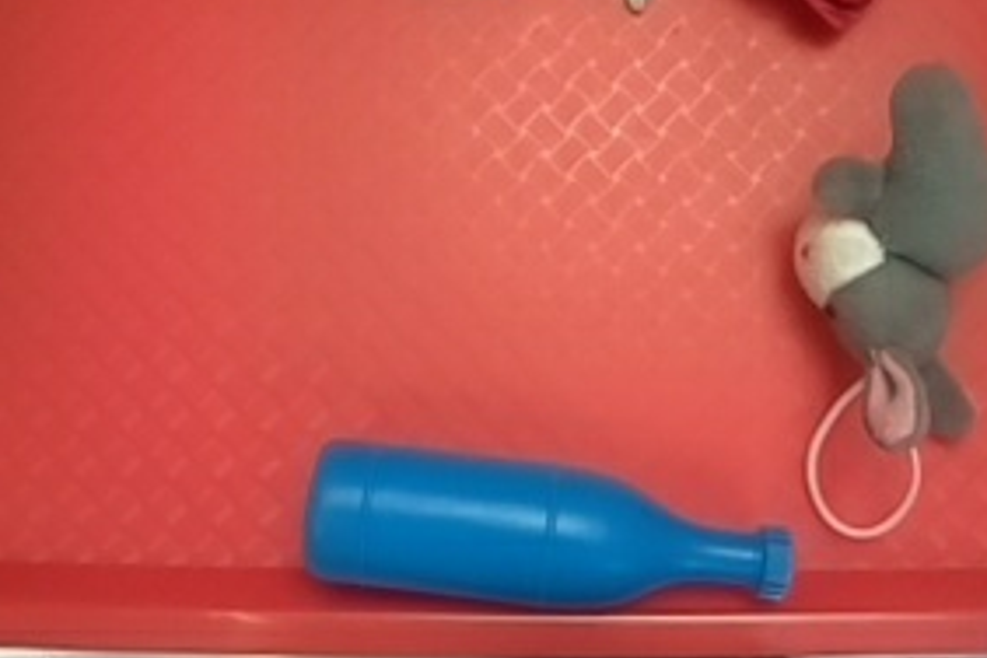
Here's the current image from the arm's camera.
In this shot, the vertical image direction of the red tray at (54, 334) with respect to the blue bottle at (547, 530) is up.
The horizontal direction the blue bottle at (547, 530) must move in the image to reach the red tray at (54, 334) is left.
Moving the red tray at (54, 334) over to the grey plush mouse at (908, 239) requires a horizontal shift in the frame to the right.
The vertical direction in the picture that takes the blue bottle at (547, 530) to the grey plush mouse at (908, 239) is up.
